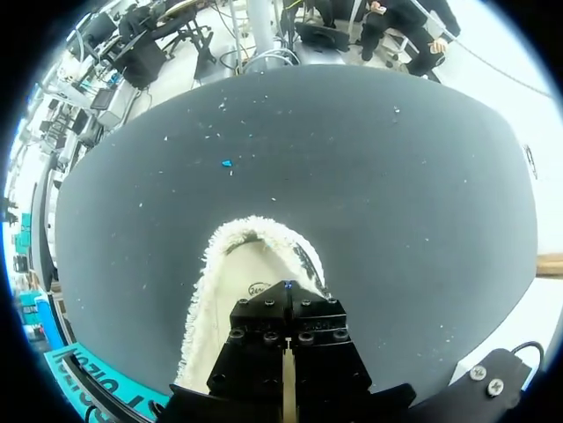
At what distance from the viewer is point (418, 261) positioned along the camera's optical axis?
13.0 centimetres

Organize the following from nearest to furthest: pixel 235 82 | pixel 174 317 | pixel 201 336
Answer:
pixel 201 336
pixel 174 317
pixel 235 82

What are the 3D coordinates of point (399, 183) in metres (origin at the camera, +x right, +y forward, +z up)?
(0.094, 0.137, 0.030)

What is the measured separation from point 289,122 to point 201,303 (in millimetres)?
149

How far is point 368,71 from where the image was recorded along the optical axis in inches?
5.99

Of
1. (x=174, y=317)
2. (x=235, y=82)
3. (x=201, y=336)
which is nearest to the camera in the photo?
(x=201, y=336)

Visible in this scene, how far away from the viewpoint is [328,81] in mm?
150

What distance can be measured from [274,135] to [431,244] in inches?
6.67

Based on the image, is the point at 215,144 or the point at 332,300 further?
the point at 215,144

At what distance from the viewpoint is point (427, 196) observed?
135 millimetres

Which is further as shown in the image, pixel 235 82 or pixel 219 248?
pixel 235 82

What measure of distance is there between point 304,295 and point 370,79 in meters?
0.22

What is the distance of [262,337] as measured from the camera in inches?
2.78

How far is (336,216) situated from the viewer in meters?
0.14

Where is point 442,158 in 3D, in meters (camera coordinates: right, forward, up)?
(0.160, 0.139, 0.064)

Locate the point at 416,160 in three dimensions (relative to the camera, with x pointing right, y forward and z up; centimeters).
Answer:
(11.9, 13.9, 5.4)

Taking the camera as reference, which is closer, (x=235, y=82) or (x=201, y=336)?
(x=201, y=336)

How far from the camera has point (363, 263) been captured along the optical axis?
0.13 metres

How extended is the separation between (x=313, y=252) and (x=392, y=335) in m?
0.11

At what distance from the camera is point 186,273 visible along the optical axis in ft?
0.44

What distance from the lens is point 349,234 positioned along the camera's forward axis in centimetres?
13.4

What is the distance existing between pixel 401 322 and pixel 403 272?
1.91 inches

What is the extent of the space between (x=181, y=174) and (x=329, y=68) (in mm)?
190
